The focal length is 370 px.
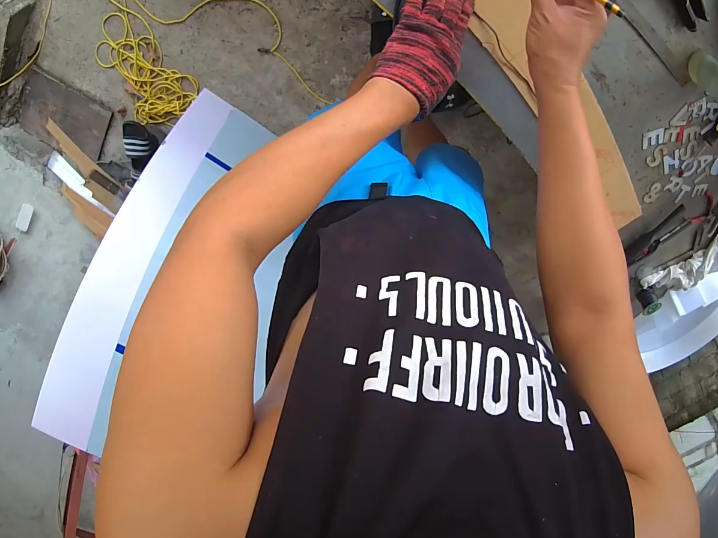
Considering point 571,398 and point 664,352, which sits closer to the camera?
point 571,398

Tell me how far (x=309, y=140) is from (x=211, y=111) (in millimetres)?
1088

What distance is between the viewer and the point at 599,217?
0.301 m

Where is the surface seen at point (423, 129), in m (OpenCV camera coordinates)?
(0.199, -0.430, 1.075)

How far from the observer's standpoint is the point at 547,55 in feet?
0.846

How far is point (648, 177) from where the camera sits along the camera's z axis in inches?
21.91

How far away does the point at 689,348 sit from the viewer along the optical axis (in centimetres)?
113.0

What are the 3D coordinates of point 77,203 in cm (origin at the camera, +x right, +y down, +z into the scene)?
(-111.2, -23.2, 112.6)

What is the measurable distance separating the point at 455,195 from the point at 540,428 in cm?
43.7

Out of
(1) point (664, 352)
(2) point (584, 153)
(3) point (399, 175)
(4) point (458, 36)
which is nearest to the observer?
(2) point (584, 153)

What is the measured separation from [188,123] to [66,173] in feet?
1.809

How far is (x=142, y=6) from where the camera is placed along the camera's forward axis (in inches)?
35.07

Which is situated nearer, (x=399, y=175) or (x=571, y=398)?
(x=571, y=398)

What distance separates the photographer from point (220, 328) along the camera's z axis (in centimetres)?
22.3

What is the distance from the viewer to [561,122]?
11.17 inches

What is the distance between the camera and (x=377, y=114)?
34.4 centimetres

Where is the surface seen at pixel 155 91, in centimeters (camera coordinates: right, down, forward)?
(-80.3, -68.0, 116.2)

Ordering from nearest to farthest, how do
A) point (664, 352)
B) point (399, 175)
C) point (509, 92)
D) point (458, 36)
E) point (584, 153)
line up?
point (584, 153) < point (458, 36) < point (509, 92) < point (399, 175) < point (664, 352)

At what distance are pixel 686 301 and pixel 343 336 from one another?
1223 mm

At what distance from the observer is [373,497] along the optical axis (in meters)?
0.161

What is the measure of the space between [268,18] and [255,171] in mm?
1037

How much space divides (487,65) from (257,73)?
100.4 cm

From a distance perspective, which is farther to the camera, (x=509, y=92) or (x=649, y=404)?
(x=509, y=92)
